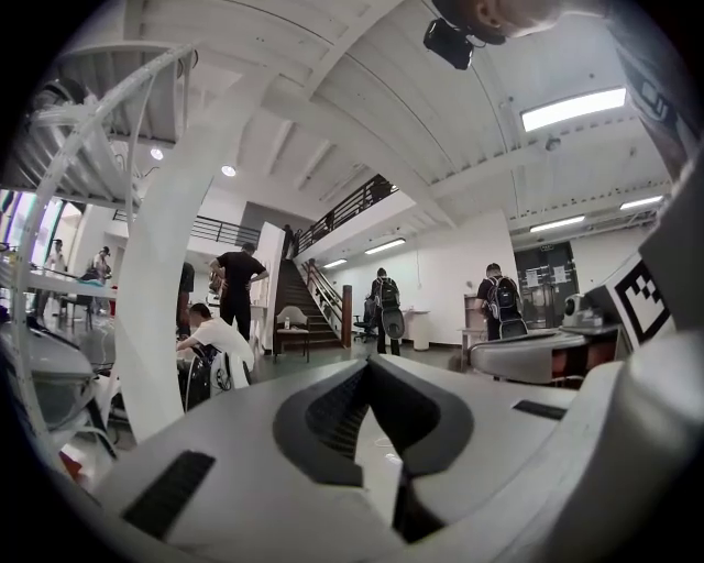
- the surface at [510, 245] depth (feet): 6.9
- more distant: the surface at [273, 174] or the surface at [417, 246]: surface at [273, 174]
- closest between the surface at [273, 277] and the surface at [241, 190]: surface at [273, 277]
- viewer distance to the surface at [407, 301] (feet): 11.3
- the surface at [510, 245]–the surface at [480, 143] distance (feet): 5.5
- the surface at [480, 143] observed depth (feet): 4.2
